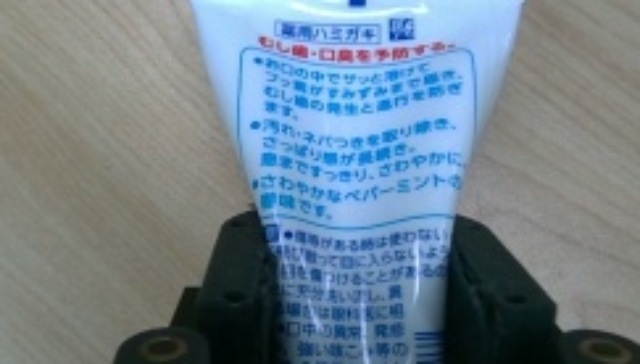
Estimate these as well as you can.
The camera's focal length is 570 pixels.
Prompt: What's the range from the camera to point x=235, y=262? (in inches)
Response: 3.2 in.

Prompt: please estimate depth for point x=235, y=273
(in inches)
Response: 3.1 in.

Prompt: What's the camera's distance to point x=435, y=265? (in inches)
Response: 3.3 in.

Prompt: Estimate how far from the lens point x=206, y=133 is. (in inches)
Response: 5.1 in.

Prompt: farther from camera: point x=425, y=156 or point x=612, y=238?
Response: Point x=612, y=238.

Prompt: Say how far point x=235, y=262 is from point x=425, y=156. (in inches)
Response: 1.3 in.

